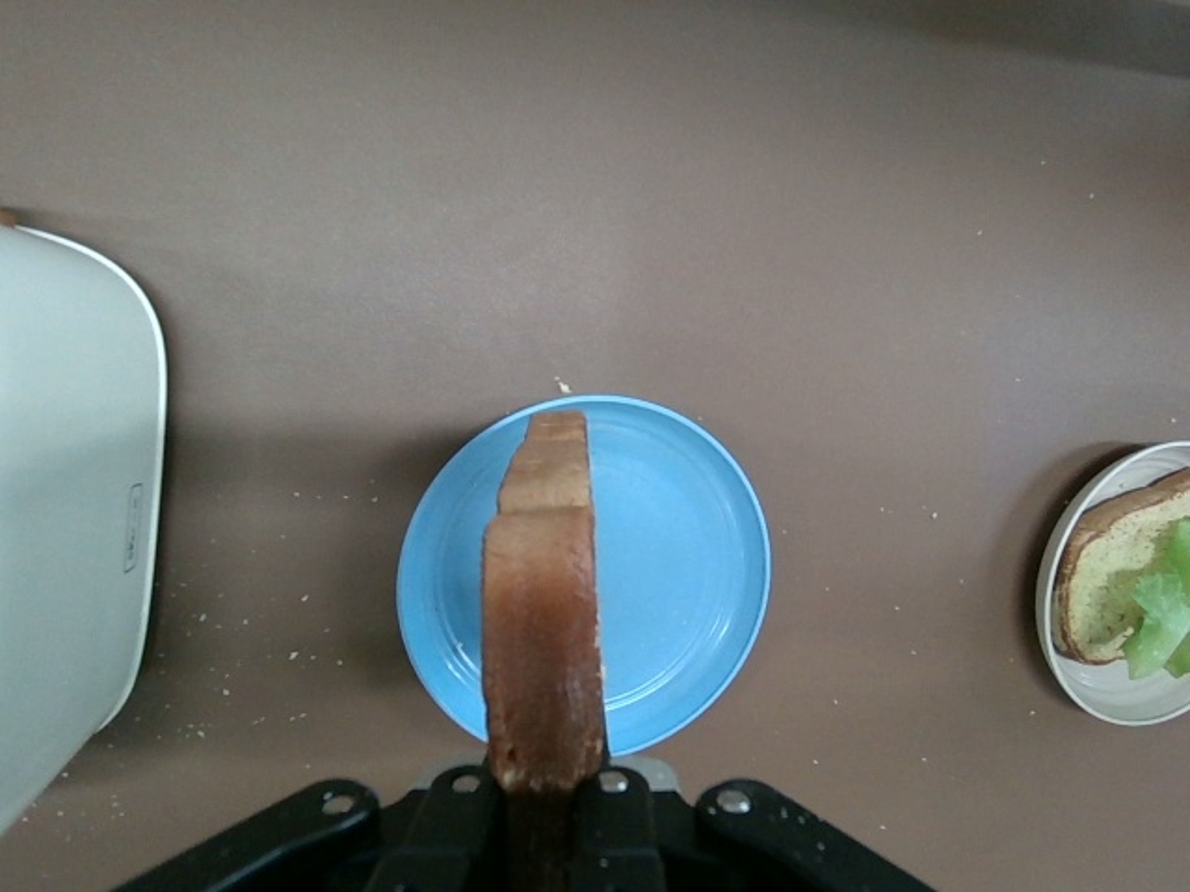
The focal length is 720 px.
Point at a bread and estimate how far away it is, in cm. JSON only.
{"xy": [1118, 537], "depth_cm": 46.4}
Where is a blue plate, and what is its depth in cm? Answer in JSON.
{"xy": [683, 562], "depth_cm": 40.4}
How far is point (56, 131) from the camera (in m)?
0.307
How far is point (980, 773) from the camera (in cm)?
49.3
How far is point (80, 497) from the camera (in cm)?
24.7
